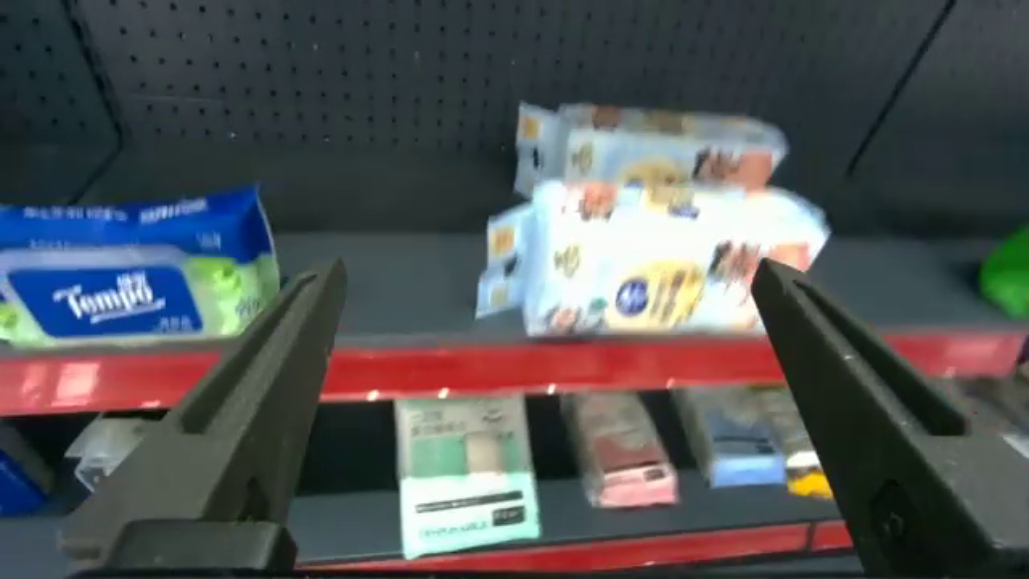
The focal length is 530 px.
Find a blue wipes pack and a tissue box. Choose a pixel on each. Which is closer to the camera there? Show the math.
Blue wipes pack: at (134, 272), depth ≈ 32.8 cm
Tissue box: at (645, 147), depth ≈ 47.3 cm
Compare the depths: 32.8 < 47.3
Answer: blue wipes pack
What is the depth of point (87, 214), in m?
0.318
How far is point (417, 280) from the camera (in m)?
0.453
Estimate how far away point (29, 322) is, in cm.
33.8
